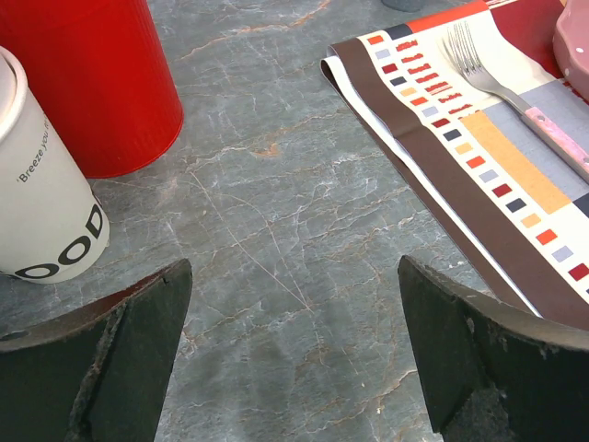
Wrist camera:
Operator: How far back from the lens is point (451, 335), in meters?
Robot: about 0.099 meters
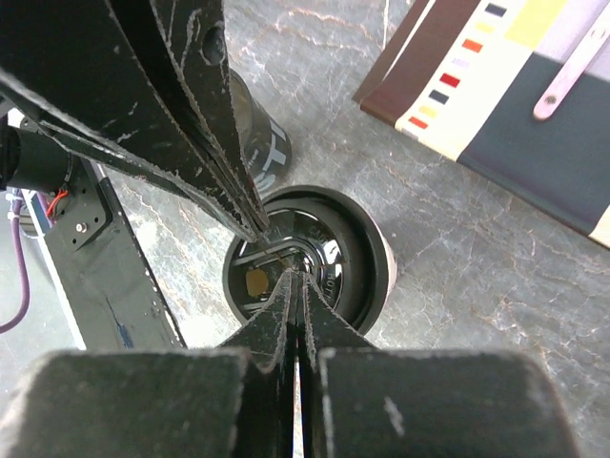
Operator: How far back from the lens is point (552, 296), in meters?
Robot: about 0.241 meters
